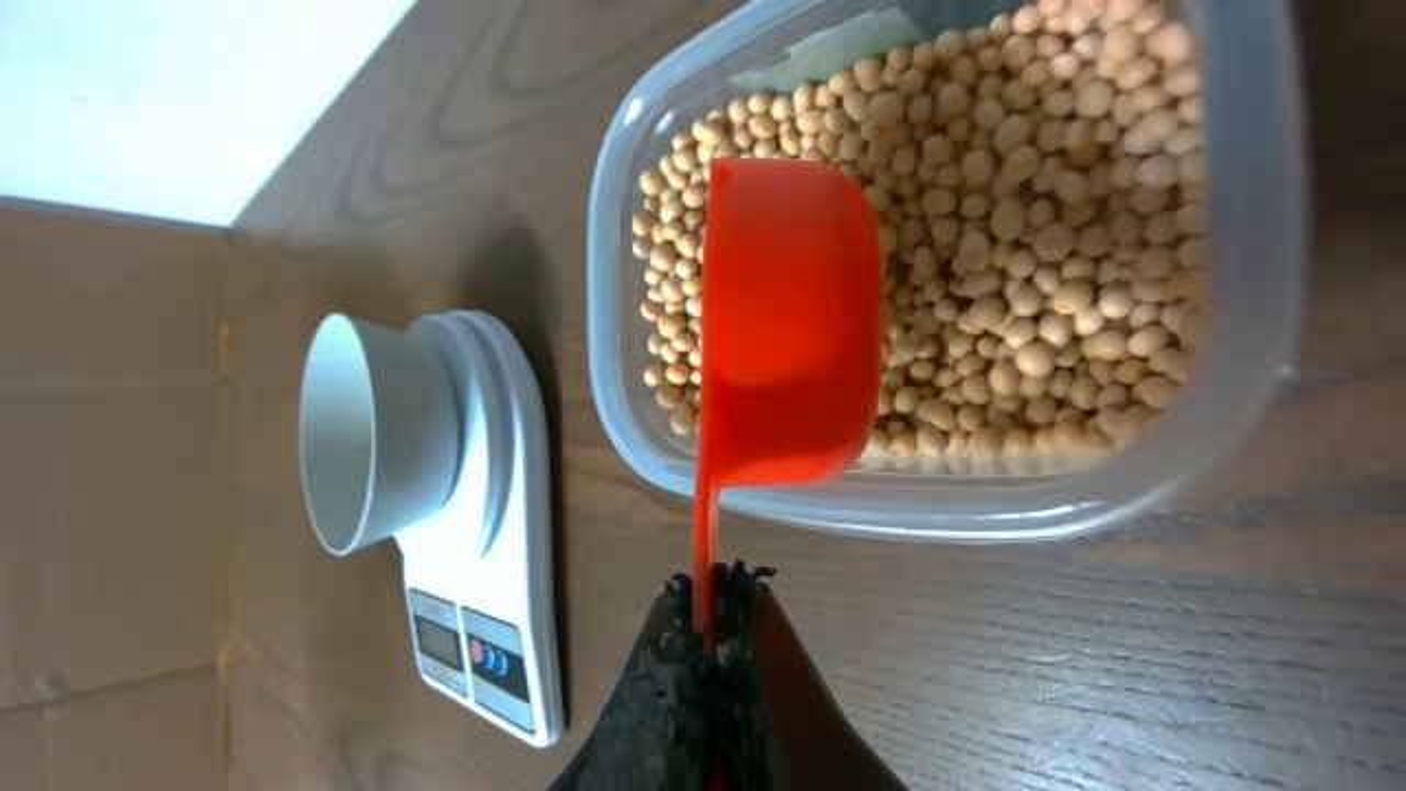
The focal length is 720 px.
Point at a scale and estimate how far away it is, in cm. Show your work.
Location: (475, 550)
Edges: (462, 312), (485, 718)
Apparent size = √((485 - 462)² + (718 - 312)²) = 407 px
True size ≈ 22.0 cm
Distance from the camera = focal length × true size / apparent size = 720 × 22.0 / 407 = 38.9 cm
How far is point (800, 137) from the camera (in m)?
0.185
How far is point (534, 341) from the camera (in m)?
0.380
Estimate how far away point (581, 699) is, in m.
0.347
